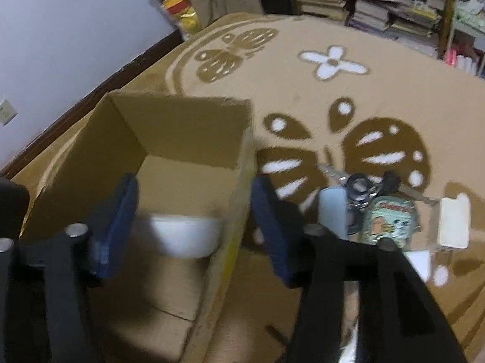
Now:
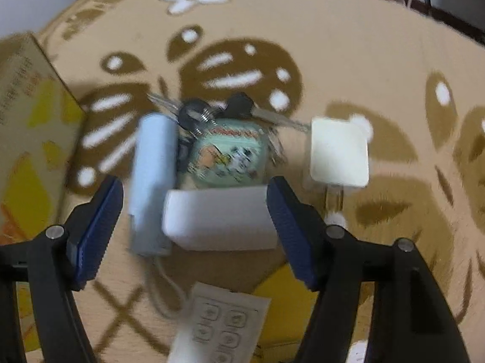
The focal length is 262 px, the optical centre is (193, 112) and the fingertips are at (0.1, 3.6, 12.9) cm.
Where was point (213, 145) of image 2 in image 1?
[381, 217]
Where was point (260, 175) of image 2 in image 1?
[411, 241]
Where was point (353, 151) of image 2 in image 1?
[462, 223]
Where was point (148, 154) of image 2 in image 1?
[335, 222]
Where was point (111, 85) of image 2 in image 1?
[279, 148]
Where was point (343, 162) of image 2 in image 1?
[456, 231]
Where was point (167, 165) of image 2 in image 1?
[345, 230]
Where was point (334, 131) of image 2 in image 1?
[454, 208]
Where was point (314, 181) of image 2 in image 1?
[439, 245]
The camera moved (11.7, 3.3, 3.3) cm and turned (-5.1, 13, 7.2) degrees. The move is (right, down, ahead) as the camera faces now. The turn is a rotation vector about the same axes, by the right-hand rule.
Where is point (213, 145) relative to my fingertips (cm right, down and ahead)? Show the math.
Match in image 1: (381, 217)
Lens distortion: too large to triangulate
Estimated depth ≈ 17.8 cm
Right of the camera = (x − centre x) × depth / focal length = (213 − 193) × 17.8 / 262 = 1.4 cm
Down from the camera = (y − centre y) × depth / focal length = (145 − 112) × 17.8 / 262 = 2.2 cm
From the fingertips = (right, down, depth) − fingertips = (1.4, 2.2, 17.8) − (0.1, 3.6, 12.9) = (1.3, -1.4, 4.9) cm
Between the fingers? no
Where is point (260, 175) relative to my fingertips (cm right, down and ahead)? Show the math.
Match in image 1: (411, 241)
Lens distortion: too large to triangulate
Estimated depth ≈ 16.1 cm
Right of the camera ≈ 4.3 cm
Down from the camera ≈ 4.1 cm
From the fingertips = (right, down, depth) − fingertips = (4.3, 4.1, 16.1) − (0.1, 3.6, 12.9) = (4.2, 0.5, 3.2) cm
Between the fingers? no
